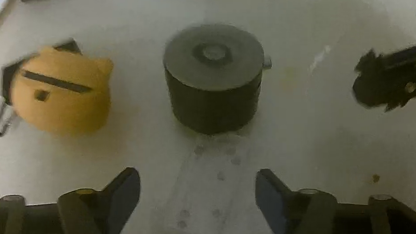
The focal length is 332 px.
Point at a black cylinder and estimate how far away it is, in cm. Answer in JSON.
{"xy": [214, 79], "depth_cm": 17.7}
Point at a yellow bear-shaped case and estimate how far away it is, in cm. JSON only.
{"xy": [63, 93], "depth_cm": 18.6}
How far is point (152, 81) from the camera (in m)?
0.238
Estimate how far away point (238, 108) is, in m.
0.187
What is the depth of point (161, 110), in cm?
22.3
